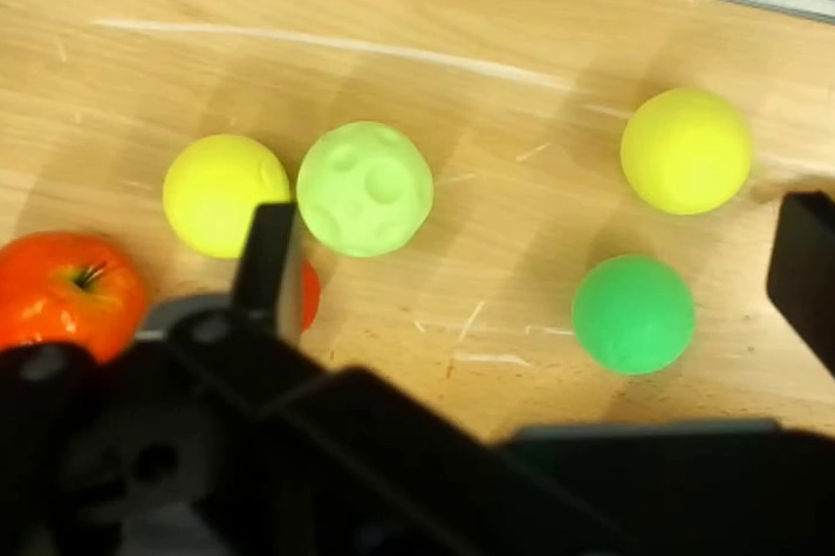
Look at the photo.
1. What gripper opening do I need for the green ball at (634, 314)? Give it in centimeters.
5.9 centimeters.
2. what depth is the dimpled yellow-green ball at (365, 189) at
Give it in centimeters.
39.3 centimeters.
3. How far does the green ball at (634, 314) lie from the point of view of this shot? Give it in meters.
0.413 meters.
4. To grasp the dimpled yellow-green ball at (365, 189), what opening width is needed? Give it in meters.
0.064 meters.
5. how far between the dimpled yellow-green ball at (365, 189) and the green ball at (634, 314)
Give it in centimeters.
14.2 centimeters.
